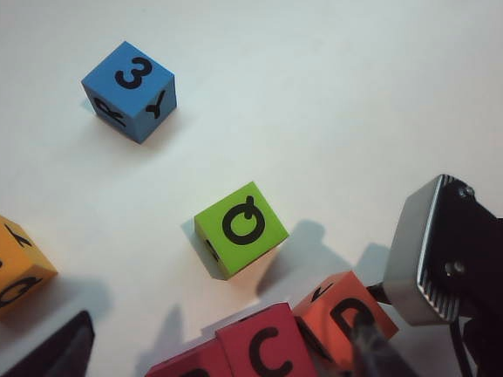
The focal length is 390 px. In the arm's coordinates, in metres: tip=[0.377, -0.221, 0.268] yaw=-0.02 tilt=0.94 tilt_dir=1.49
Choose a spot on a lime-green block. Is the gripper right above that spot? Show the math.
Lime-green block: at (239, 228)
Where the gripper would land: (216, 341)
Gap right in the picture ≈ 0.011 m
Gap up in the picture ≈ 0.075 m
Picture right, in the arm's axes = (cos(yaw), sin(yaw)) = (cos(-0.02), sin(-0.02)) = (1.000, -0.020)
Picture up, in the arm's axes = (-sin(yaw), cos(yaw)) = (0.020, 1.000)
Move = gap right × picture right + gap up × picture up = 0.011 × (1.000, -0.020) + 0.075 × (0.020, 1.000) = (0.012, 0.075) m
Target = tip + move = (0.377, -0.221) + (0.012, 0.075) = (0.389, -0.146) m
Length of the move = √(0.012² + 0.075²) = 0.076 m
Lined up (within 0.02 m)? 0.076 ≥ 0.02, so no
